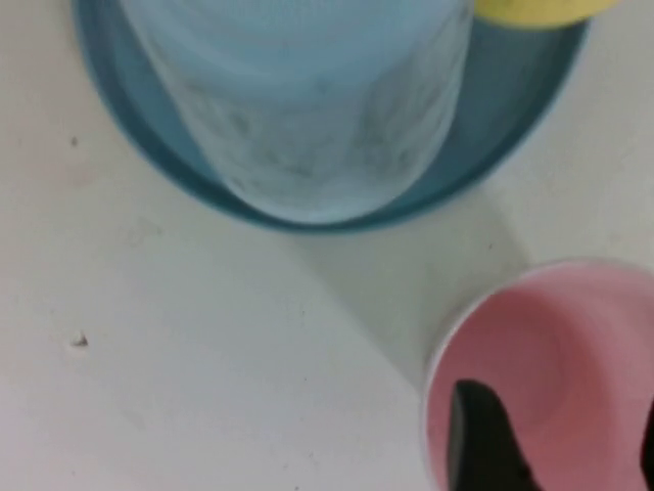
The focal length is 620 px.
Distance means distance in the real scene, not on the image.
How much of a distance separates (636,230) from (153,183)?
185 mm

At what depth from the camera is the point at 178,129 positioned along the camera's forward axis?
0.237 meters

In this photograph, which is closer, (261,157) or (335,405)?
(261,157)

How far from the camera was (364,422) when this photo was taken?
241 millimetres

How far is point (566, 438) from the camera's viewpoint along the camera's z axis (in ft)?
0.753

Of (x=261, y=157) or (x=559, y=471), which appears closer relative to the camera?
(x=261, y=157)

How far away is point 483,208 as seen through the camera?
0.237 meters

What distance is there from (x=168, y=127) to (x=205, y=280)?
0.060 m

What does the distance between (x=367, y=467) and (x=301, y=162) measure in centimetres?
14.7

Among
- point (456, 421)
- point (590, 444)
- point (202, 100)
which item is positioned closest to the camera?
point (456, 421)

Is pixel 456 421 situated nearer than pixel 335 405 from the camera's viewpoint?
Yes

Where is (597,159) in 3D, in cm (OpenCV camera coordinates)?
(10.2, -3.7, 23.4)

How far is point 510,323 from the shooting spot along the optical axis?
23.4cm

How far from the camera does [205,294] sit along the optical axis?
0.798ft

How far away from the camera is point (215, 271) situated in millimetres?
243

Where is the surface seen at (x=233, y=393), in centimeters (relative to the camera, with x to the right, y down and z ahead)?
(-3.6, 5.3, 24.3)

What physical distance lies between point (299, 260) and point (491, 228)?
0.074m

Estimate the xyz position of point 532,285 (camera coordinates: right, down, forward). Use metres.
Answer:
(0.077, 0.010, 0.231)

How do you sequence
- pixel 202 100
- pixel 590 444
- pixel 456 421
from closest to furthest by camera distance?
pixel 456 421 < pixel 202 100 < pixel 590 444

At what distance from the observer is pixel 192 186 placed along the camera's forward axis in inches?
9.40

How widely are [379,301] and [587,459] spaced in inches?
3.66

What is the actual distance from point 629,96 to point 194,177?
0.545ft

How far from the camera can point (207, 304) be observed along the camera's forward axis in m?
0.243
